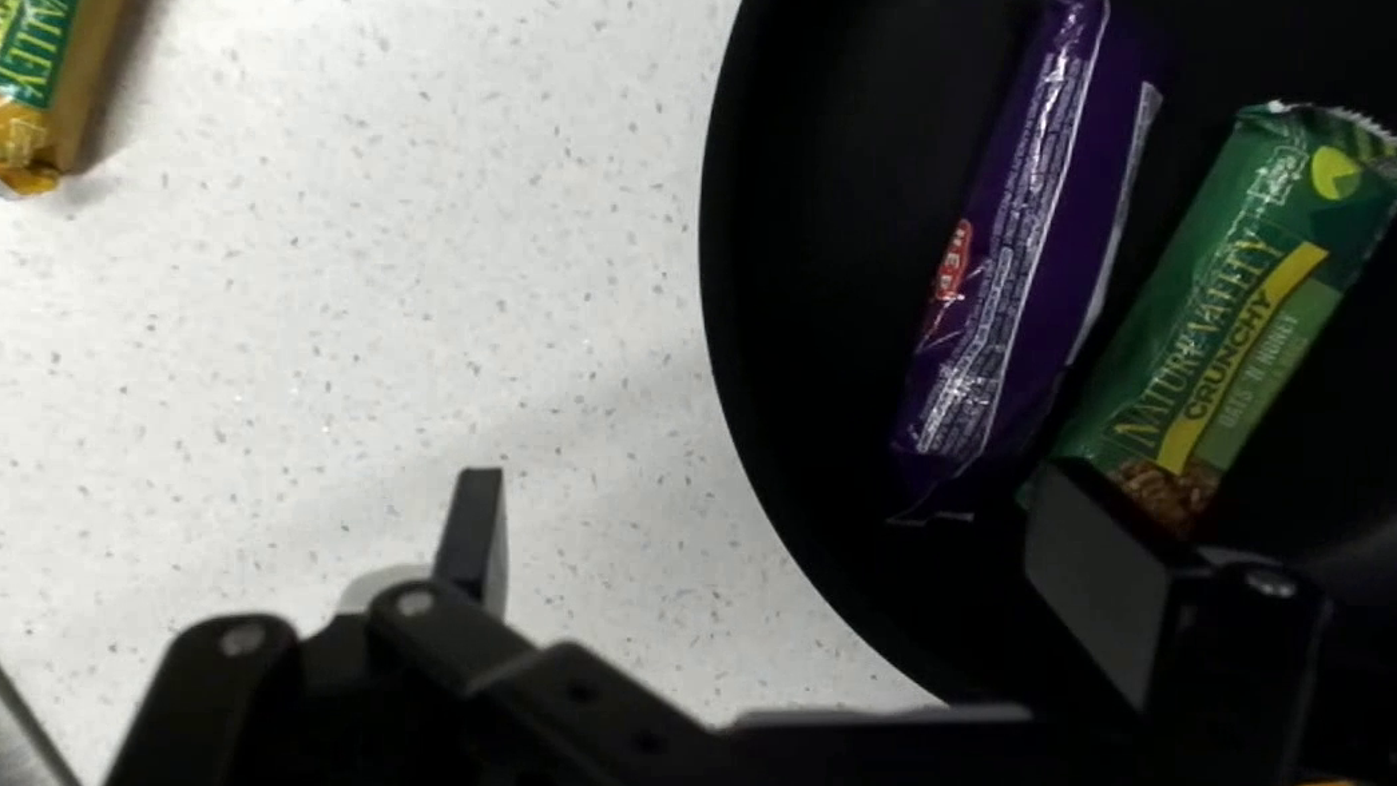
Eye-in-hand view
Based on the photo, the length of the purple wrapped bar at pixel (x=1023, y=254) is estimated at 0.13 meters.
The camera sees the black frying pan at a depth of 0.27 meters.
